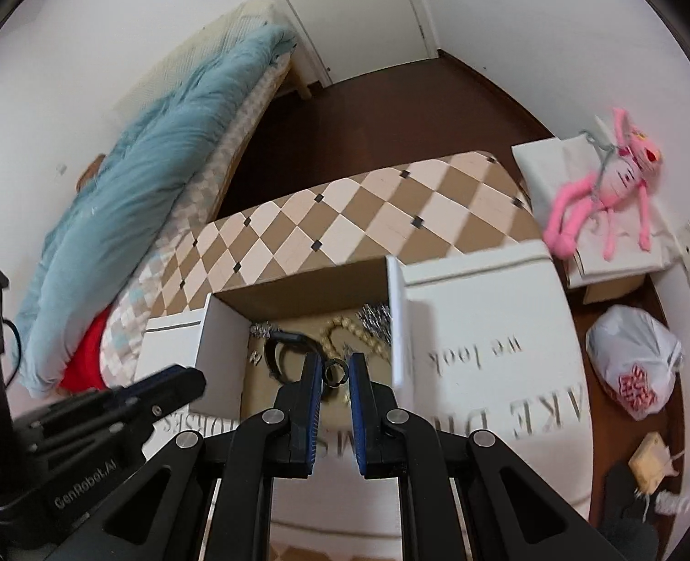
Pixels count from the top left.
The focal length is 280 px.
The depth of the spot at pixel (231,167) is 0.714 m.
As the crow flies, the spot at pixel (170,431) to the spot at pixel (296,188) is 1.098 m.
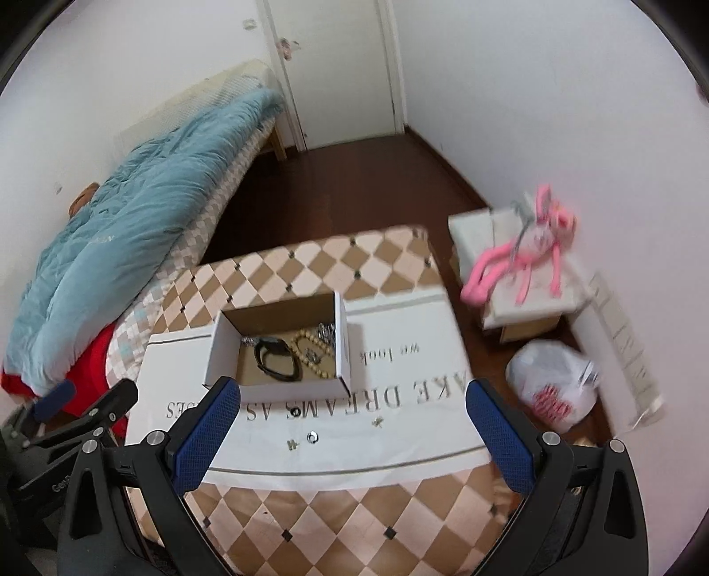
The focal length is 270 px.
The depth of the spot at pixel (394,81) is 1.635 m.
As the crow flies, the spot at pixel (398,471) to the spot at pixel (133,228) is 0.708 m.
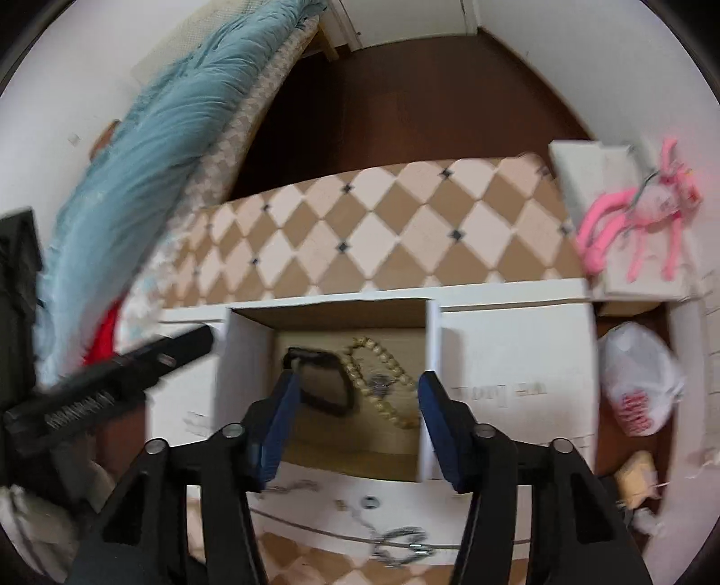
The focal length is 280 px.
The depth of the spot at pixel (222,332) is 0.225 m.
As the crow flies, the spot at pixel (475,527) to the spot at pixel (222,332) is 0.234 m.
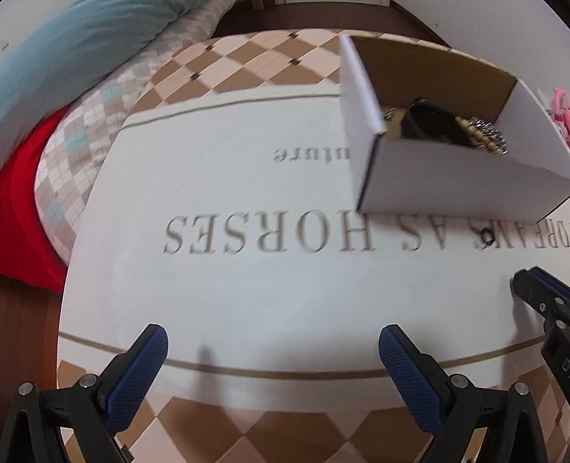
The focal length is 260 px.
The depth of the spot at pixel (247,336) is 0.139 m.
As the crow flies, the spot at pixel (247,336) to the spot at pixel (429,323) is 0.110 m.
